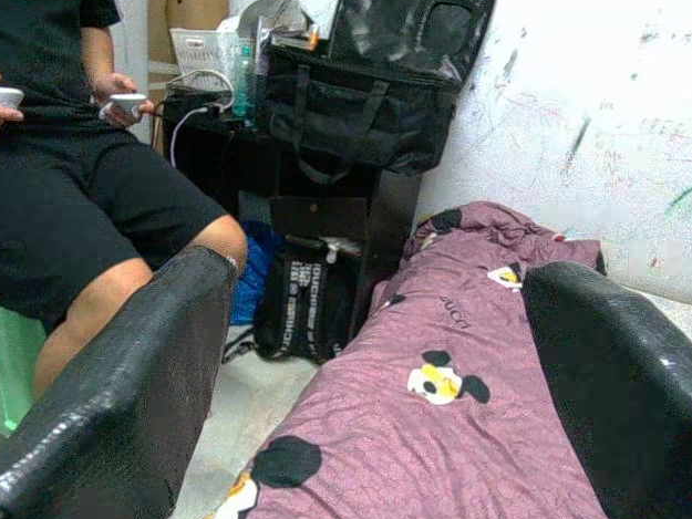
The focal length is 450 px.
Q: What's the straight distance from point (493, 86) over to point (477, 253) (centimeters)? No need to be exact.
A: roughly 48 centimeters
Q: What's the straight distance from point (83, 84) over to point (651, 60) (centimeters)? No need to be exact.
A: roughly 126 centimeters
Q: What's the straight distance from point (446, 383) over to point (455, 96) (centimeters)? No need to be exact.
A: roughly 70 centimeters
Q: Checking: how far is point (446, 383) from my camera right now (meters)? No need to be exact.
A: roughly 0.71 meters
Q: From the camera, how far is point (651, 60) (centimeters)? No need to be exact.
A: roughly 107 centimeters
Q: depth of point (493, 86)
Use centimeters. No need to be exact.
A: roughly 124 centimeters
